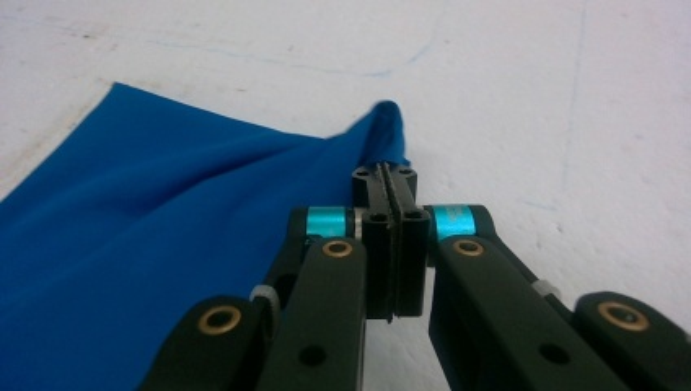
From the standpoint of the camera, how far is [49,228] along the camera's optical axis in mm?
156

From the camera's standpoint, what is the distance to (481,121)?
158 millimetres

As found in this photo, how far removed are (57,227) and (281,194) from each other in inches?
4.05

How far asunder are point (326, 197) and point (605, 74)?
142 millimetres

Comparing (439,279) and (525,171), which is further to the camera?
(525,171)

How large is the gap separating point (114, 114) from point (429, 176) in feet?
0.55

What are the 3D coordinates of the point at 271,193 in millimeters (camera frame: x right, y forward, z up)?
(-30, 144, 1)

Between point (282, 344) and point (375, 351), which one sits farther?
point (375, 351)

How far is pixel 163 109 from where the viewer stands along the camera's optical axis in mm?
183

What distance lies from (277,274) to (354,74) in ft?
0.45

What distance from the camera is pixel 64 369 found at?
0.12 meters

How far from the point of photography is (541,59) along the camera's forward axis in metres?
0.17

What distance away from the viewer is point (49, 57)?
0.771 feet

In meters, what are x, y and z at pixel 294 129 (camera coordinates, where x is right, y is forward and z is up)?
(-0.024, 0.170, 0.031)

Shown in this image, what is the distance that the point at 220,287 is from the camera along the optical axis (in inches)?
4.69

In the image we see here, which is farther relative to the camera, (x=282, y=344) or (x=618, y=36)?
(x=618, y=36)

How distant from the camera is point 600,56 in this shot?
168 millimetres

